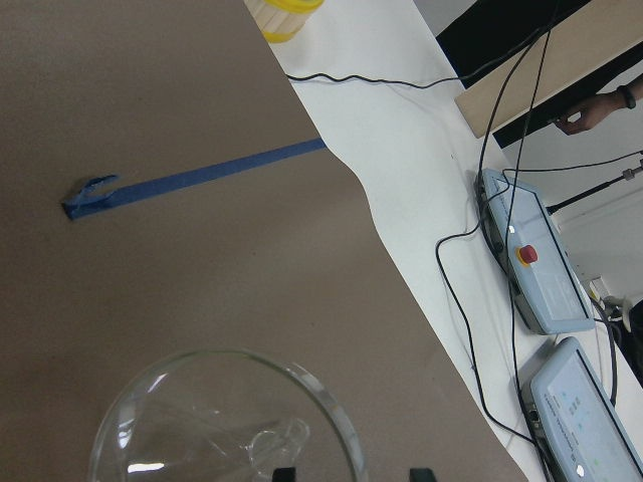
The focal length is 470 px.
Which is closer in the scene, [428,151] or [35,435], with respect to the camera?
[35,435]

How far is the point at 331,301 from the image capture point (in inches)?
13.04

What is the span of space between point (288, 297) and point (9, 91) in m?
0.193

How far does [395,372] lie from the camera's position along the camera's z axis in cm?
34.6

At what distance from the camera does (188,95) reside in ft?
1.056

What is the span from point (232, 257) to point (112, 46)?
0.509 feet

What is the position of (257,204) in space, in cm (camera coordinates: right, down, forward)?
(-4.4, -2.7, 32.3)

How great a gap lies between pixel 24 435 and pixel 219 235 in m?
0.144

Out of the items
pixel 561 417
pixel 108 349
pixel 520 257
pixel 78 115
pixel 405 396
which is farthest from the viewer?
pixel 520 257

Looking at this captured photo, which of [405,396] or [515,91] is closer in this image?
[405,396]

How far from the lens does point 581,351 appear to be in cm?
75.5

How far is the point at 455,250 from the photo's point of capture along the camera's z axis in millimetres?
694

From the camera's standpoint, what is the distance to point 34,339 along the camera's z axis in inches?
8.04

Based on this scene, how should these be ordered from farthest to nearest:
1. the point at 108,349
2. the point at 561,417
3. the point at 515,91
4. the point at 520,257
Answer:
1. the point at 515,91
2. the point at 520,257
3. the point at 561,417
4. the point at 108,349

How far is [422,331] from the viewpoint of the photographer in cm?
38.5

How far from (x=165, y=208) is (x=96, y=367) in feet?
0.322

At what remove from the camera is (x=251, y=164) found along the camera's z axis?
0.335m

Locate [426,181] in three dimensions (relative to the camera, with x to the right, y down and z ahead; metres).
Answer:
(0.162, -0.095, 0.720)

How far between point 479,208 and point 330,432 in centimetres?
60.4

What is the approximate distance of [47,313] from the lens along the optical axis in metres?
0.212

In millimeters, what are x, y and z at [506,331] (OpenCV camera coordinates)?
(277, 133, 697)

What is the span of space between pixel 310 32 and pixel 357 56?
0.095m
